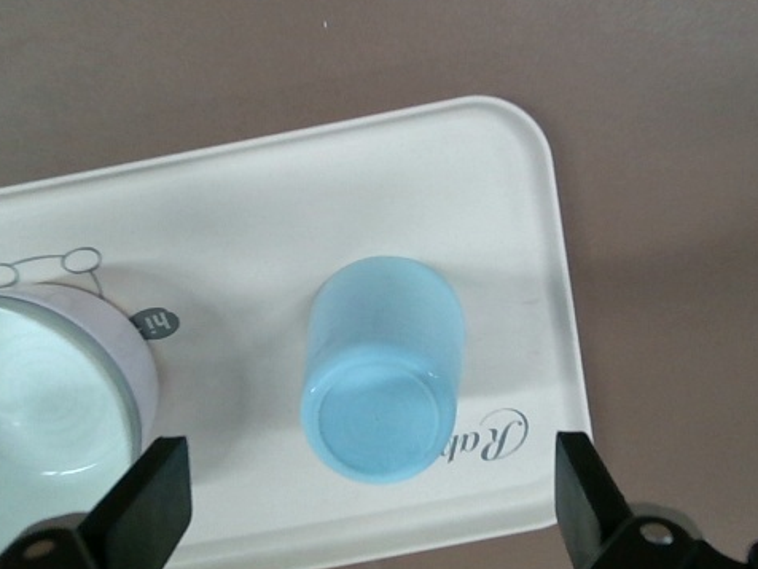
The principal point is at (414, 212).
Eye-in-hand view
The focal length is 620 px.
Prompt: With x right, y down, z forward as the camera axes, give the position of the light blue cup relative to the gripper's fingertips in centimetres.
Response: (-0.1, -0.6, 4.0)

